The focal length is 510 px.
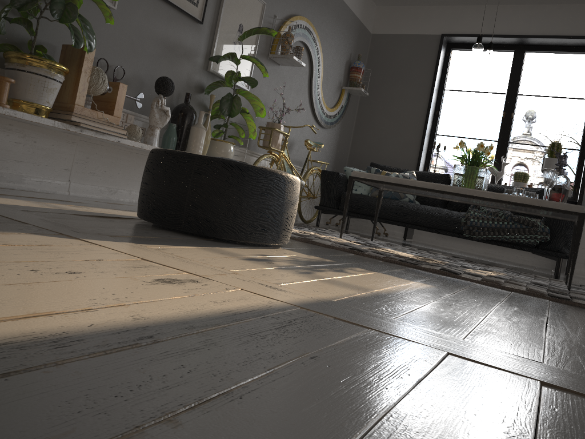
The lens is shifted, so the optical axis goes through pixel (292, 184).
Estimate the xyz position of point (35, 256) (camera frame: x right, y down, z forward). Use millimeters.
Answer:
(-558, 155, 1095)

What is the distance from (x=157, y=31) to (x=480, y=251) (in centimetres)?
455

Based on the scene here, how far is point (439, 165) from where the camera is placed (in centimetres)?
3680

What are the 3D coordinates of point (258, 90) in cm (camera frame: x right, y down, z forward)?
(-31, -87, 465)

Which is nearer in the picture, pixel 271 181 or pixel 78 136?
pixel 271 181

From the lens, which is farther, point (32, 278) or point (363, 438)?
point (32, 278)

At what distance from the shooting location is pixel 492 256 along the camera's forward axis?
238 inches

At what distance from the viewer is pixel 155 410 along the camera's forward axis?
0.50 metres

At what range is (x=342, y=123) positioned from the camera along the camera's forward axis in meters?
6.43

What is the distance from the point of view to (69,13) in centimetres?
236

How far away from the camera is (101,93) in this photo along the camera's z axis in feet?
9.36

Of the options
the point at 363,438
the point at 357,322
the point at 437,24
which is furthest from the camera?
the point at 437,24

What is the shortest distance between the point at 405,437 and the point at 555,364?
644mm

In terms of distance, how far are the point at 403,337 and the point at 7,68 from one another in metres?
2.30

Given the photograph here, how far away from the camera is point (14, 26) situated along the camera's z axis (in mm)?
2601

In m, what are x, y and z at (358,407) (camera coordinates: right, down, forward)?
(0.08, 0.26, 0.59)

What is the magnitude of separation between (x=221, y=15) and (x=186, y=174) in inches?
91.9

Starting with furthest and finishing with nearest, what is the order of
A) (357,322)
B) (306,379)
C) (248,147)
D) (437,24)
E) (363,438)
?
1. (437,24)
2. (248,147)
3. (357,322)
4. (306,379)
5. (363,438)

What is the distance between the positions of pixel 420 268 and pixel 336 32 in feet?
13.0

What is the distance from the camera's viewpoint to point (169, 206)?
2.06m

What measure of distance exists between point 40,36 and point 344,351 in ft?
8.63

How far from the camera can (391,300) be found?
1.42 m

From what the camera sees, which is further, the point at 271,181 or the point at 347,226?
the point at 347,226
